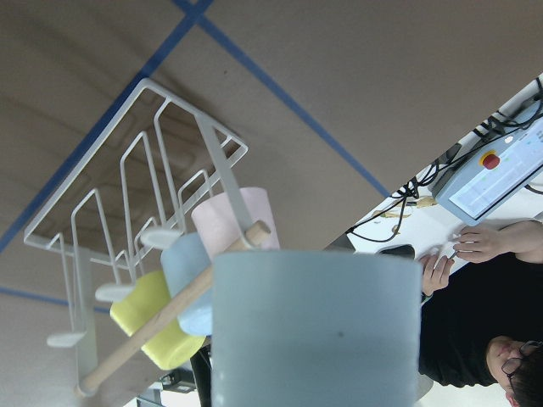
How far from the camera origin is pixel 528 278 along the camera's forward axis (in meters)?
1.162

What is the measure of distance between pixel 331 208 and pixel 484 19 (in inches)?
11.62

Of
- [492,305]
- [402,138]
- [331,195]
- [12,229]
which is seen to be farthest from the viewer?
[492,305]

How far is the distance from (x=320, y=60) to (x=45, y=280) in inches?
16.36

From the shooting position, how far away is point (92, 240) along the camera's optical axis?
46.4cm

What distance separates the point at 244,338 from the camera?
95mm

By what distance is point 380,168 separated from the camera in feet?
1.803

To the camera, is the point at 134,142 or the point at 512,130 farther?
the point at 512,130

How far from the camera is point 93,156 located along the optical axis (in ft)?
1.268

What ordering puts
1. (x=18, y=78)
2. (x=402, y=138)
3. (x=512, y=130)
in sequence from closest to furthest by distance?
(x=18, y=78) → (x=402, y=138) → (x=512, y=130)

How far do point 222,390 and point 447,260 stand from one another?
38.85 inches

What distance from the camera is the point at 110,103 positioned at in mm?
357

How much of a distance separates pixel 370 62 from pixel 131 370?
650 mm

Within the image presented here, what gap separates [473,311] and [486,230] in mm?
342

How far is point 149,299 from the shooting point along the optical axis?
0.396 meters

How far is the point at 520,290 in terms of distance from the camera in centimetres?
116.7

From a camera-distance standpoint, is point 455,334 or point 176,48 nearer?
point 176,48

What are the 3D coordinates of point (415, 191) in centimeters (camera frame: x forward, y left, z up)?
(65.7, -23.9, 1.8)

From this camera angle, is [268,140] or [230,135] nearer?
[230,135]

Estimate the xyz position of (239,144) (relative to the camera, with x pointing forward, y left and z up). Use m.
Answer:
(0.429, 0.036, 0.063)

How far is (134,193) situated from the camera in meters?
0.437

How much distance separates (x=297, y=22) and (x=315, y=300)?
0.333 meters

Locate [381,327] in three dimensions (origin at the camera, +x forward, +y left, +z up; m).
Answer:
(0.094, -0.026, -0.030)
